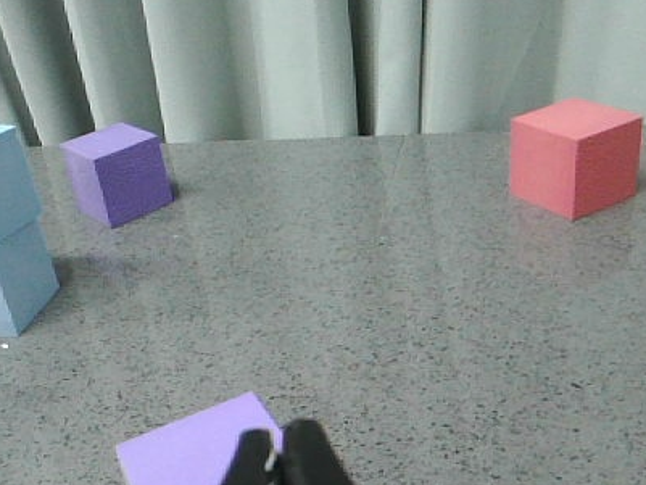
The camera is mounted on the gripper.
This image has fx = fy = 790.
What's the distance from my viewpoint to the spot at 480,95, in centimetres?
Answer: About 73.0 cm
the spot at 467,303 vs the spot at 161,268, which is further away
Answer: The spot at 161,268
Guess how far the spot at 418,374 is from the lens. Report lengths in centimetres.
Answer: About 43.0 cm
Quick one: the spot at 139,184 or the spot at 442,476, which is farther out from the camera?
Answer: The spot at 139,184
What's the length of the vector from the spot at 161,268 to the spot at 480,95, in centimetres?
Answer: About 34.0 cm
